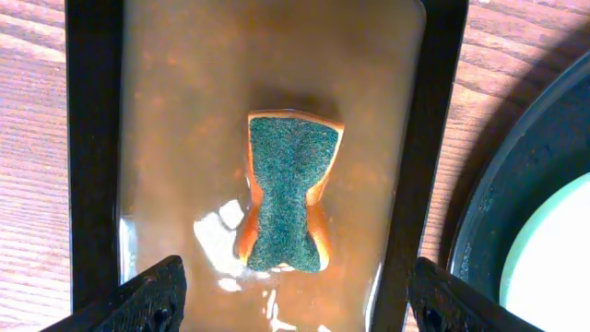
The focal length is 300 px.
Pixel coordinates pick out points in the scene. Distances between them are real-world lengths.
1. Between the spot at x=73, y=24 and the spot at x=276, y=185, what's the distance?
122 mm
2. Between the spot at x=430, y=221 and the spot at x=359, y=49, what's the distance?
122 mm
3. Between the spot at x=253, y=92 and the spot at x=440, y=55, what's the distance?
106 mm
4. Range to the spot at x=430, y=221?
203 mm
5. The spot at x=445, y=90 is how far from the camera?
151 mm
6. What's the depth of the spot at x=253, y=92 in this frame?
181 mm
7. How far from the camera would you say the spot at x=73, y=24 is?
137 mm
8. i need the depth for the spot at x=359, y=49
178 mm
